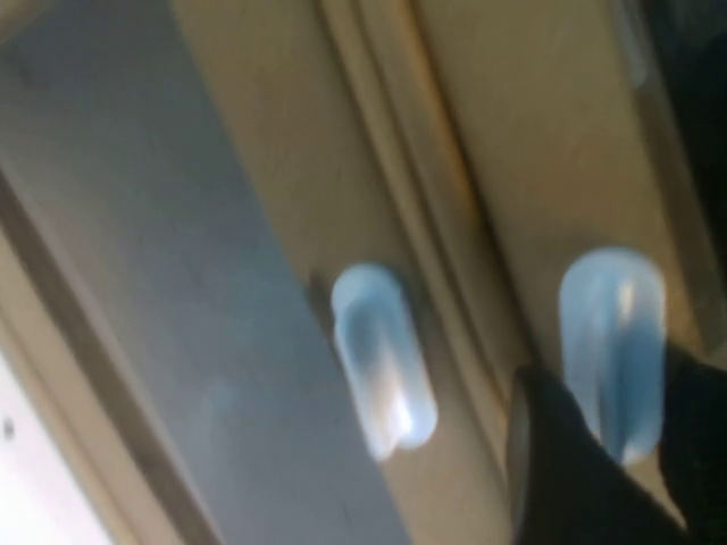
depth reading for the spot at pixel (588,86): 0.113 meters.
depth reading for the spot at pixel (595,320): 0.117 meters.
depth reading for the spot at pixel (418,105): 0.121 meters.
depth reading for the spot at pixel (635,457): 0.121 meters.
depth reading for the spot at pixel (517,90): 0.115 meters.
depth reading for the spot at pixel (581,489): 0.075 meters.
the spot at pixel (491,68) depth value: 0.116 meters.
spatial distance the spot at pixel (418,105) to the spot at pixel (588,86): 0.028 meters.
